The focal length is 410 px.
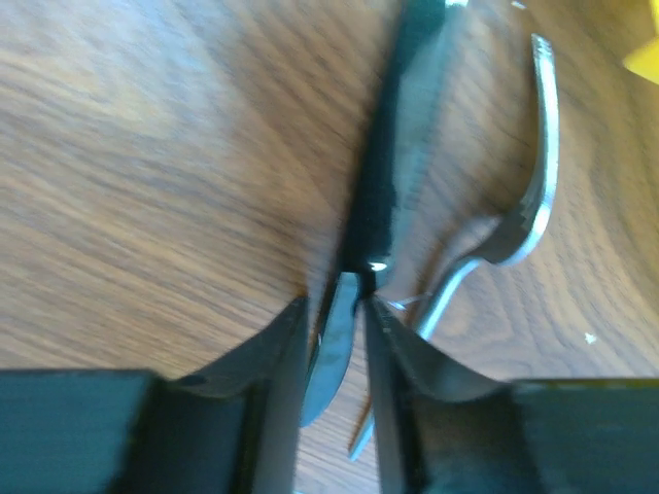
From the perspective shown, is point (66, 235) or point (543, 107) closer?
point (543, 107)

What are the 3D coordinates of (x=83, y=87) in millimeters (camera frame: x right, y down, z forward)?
(-62, -41, 98)

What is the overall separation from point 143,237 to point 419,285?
0.311 ft

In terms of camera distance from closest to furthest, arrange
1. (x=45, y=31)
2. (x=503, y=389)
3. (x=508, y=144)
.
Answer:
(x=503, y=389) → (x=45, y=31) → (x=508, y=144)

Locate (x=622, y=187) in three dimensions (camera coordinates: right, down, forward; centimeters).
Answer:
(8.8, -2.0, 12.4)

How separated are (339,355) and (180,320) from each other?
64 mm

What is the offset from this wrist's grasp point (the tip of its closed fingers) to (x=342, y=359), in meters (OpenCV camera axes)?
(0.003, 0.026, 0.018)

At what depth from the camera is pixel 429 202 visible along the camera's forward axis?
0.407 ft

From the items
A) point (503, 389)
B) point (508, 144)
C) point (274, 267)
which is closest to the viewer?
point (503, 389)

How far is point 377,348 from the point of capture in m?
0.093

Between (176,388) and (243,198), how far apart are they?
0.088 metres

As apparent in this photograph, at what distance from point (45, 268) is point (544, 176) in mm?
157

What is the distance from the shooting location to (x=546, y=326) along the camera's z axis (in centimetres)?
16.7

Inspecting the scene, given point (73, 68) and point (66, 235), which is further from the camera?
point (66, 235)

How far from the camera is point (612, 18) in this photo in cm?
9.3

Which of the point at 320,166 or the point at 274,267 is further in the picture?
the point at 274,267

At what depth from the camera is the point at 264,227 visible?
0.421 feet

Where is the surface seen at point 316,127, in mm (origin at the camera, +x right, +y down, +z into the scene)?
(-6, -34, 108)

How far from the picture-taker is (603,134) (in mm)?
112

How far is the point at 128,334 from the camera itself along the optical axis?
6.24 inches

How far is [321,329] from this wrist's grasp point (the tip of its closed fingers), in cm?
1.6

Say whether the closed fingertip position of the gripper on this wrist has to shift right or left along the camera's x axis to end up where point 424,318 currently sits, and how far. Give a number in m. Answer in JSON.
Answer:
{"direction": "right", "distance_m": 0.034}

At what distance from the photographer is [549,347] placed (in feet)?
0.578

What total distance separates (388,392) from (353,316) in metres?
0.077

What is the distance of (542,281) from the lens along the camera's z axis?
0.149 metres

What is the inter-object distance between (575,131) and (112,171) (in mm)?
129

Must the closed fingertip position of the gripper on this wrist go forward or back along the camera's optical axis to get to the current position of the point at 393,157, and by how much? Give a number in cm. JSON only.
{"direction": "back", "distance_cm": 3.6}
